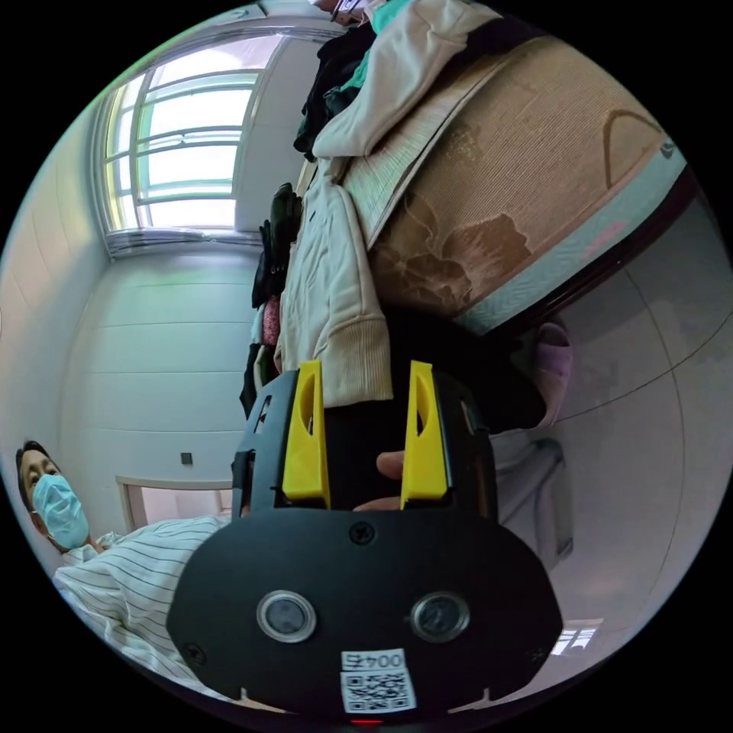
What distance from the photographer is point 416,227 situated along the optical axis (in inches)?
8.02

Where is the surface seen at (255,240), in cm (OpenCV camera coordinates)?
(-159.6, -186.8, 247.1)

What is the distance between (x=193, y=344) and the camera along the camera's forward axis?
1954 mm

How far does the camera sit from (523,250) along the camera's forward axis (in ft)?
0.616

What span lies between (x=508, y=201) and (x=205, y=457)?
2.547 metres

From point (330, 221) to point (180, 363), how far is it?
2.493 metres

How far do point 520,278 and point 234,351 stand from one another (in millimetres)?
2592

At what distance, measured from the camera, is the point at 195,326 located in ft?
6.613

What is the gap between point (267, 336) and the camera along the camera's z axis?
1.323 meters

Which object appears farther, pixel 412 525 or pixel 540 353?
pixel 540 353

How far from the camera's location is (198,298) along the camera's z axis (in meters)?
2.122

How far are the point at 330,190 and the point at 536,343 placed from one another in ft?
2.335

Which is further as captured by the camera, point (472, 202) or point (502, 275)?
point (502, 275)

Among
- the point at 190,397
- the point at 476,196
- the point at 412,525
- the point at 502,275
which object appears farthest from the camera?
the point at 190,397

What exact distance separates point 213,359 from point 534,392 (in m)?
2.663

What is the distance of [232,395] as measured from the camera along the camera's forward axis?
201.6 centimetres

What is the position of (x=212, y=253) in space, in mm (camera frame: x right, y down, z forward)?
(-2280, -1751, 2372)

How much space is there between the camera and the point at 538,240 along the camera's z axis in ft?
0.553

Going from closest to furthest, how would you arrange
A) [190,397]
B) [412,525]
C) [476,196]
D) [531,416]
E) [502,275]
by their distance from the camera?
[412,525] → [476,196] → [502,275] → [531,416] → [190,397]

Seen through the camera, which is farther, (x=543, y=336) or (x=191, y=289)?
(x=191, y=289)

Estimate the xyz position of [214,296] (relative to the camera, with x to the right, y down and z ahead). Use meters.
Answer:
(-1.960, -0.964, 2.227)

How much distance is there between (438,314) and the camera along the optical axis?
1.052 feet

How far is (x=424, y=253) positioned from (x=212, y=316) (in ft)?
9.146
